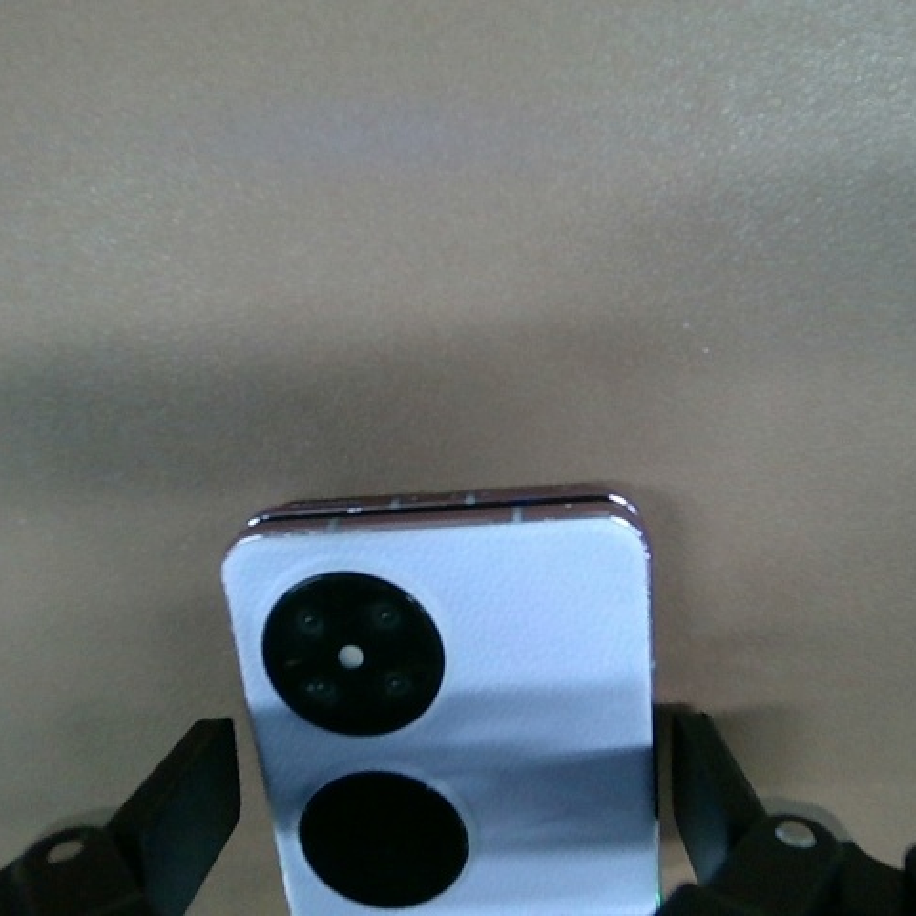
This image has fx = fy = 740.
What's the distance to the phone located at (447, 647) from the camera position?
4.8 inches
Up or down in the image to point at the phone located at (447, 647)?
up
